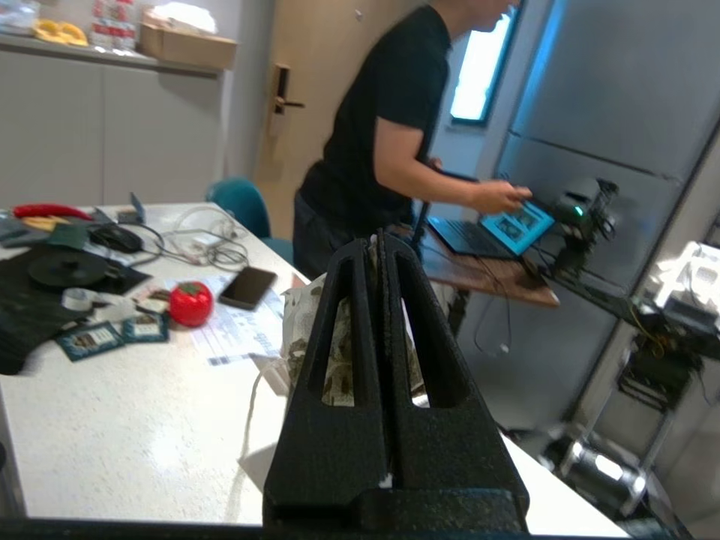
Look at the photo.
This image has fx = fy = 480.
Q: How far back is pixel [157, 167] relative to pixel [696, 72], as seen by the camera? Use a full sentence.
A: The range offset of pixel [157, 167] beyond pixel [696, 72] is 2.6 feet.
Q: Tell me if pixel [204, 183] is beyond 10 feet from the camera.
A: no
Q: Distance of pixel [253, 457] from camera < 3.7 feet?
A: yes
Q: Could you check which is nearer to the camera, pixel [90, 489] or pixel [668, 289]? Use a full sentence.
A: Of pixel [90, 489] and pixel [668, 289], nearest the camera position is pixel [90, 489].
